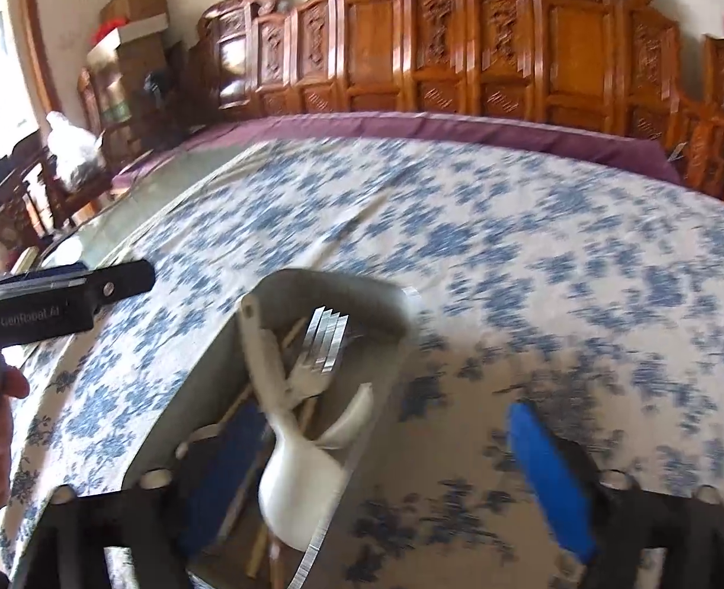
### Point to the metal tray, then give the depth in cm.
(321, 540), 12.6 cm

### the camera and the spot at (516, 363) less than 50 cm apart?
Yep

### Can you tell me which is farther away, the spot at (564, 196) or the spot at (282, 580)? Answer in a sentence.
The spot at (564, 196) is more distant.

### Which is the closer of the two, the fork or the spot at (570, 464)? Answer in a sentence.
The closer one is the spot at (570, 464).

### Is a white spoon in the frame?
Yep

